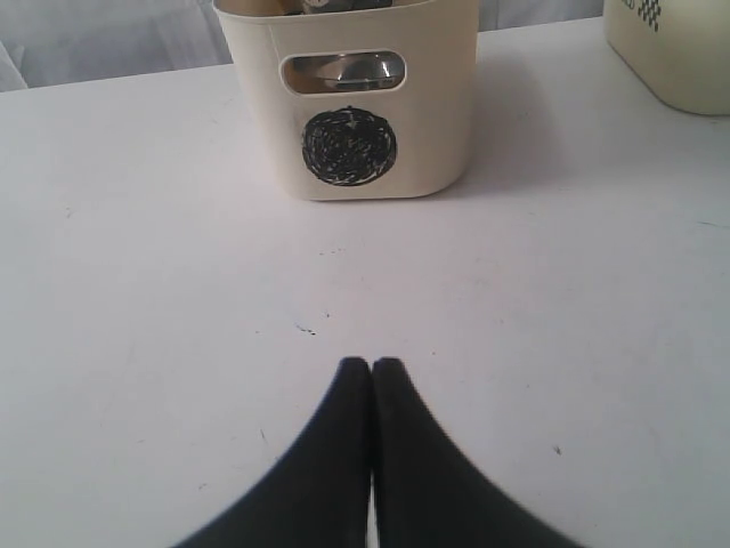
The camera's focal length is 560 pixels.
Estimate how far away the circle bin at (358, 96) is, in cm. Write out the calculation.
Real size ≈ 15.5 cm
Edge pixels: (248, 99), (471, 99)
Apparent size = 471 − 248 = 223 px
Depth = focal length × real size / apparent size = 560 × 15.5 / 223 = 38.9 cm
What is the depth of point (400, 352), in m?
0.311
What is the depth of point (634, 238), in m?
0.365
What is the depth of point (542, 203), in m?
0.403
